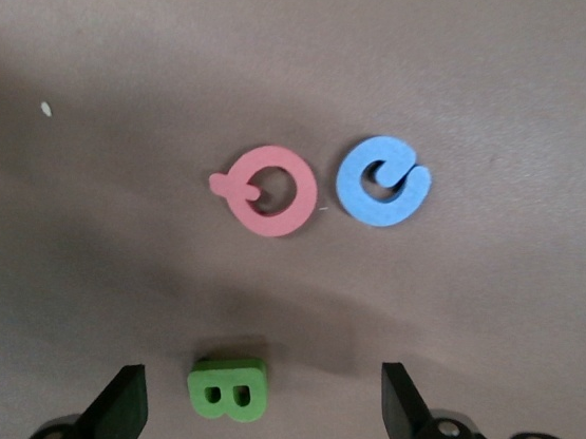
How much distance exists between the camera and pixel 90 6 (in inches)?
5.72

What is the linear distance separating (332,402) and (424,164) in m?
0.105

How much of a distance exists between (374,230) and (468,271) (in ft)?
0.131

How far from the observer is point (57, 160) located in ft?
0.513

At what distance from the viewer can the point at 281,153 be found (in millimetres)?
144

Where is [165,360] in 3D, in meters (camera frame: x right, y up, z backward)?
(-0.054, -0.059, -0.171)

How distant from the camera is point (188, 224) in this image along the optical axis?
0.159 metres

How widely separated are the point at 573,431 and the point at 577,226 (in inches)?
3.44

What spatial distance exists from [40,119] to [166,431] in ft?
0.457

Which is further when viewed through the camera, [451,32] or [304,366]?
[304,366]

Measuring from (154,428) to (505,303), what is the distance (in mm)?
157

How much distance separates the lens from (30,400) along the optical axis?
17.8 cm

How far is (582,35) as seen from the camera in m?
0.139

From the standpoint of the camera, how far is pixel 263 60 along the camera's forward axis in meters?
0.146

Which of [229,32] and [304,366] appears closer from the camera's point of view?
[229,32]

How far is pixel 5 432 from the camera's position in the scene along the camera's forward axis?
0.595ft

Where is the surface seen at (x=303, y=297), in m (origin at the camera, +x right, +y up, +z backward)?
(0.004, -0.031, -0.162)

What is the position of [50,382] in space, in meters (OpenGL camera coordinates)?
(-0.106, -0.071, -0.176)

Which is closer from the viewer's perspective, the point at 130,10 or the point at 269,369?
the point at 130,10

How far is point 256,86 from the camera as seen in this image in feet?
0.485
